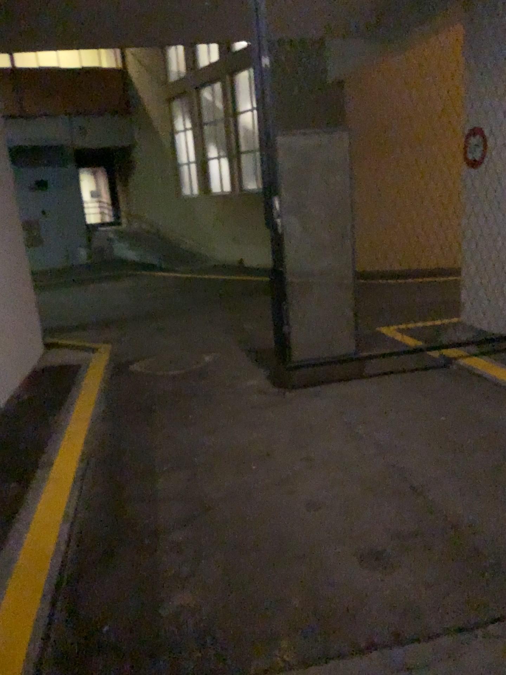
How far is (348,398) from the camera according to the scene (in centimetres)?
432

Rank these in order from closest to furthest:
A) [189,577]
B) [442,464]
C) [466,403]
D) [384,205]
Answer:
[189,577], [442,464], [466,403], [384,205]

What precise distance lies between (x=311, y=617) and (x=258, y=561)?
16.2 inches

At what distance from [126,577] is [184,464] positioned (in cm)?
106

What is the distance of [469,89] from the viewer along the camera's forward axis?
174 inches

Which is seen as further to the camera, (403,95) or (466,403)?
(403,95)

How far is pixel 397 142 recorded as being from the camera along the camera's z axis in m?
4.45

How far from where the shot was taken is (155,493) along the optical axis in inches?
123

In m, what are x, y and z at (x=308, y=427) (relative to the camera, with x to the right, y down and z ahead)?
(0.39, 0.66, 3.84)

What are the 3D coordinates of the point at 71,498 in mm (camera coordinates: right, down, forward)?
(-981, 913, 3051)

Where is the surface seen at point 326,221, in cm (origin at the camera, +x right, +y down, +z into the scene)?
(59, -86, 443)

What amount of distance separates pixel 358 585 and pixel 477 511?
0.78 meters

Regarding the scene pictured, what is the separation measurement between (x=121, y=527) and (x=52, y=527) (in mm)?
325

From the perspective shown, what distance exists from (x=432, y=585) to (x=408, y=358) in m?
2.95

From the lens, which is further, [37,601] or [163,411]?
[163,411]

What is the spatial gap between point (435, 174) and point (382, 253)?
74 centimetres

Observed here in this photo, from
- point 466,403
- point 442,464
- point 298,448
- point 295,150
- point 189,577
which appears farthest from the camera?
point 295,150

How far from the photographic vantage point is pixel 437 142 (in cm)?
443

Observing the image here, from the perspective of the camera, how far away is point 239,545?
8.41 ft

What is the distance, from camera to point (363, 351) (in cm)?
478

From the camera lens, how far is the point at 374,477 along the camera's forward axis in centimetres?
308

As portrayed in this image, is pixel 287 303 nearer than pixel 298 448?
No

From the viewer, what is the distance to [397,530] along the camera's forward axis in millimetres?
2576
